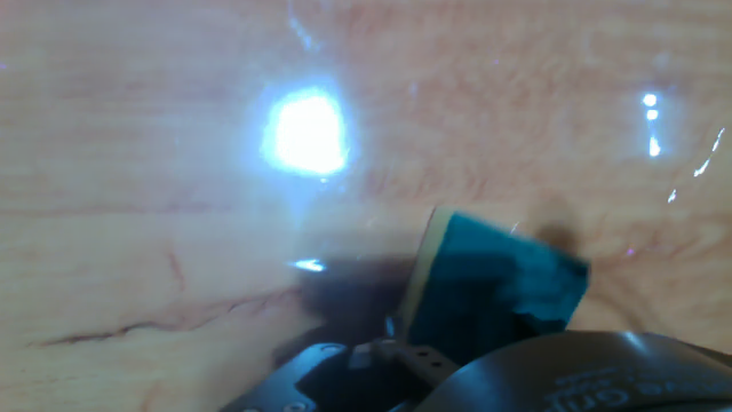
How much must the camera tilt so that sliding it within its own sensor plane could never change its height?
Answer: 6°
